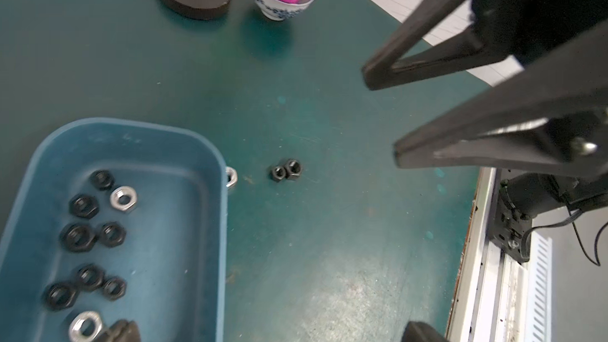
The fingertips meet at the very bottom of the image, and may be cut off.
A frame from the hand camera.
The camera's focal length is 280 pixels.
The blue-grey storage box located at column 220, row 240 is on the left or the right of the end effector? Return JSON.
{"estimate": "left"}
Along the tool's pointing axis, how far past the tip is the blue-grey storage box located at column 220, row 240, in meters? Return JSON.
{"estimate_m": 0.137}
